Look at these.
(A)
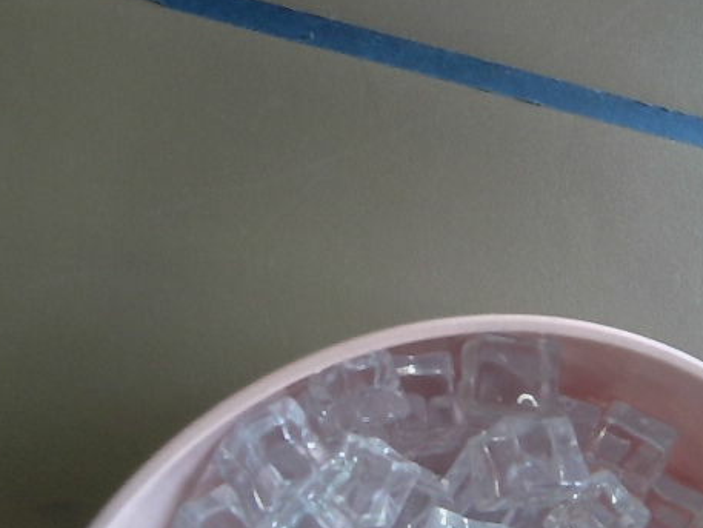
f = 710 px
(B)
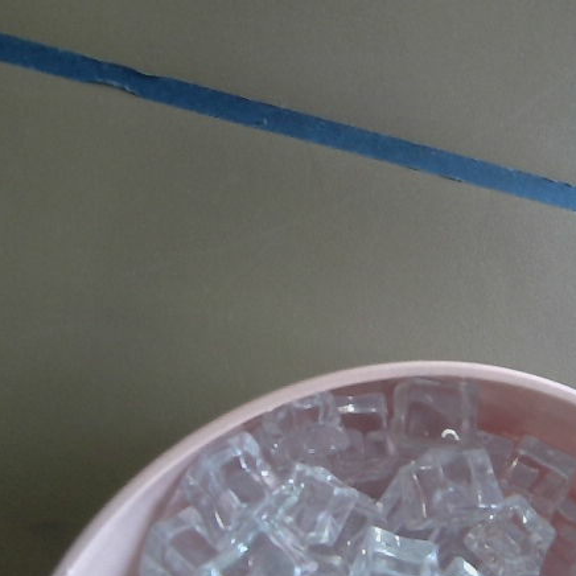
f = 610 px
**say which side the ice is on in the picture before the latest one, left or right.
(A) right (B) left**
(A)

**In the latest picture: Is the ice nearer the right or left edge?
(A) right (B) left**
(A)

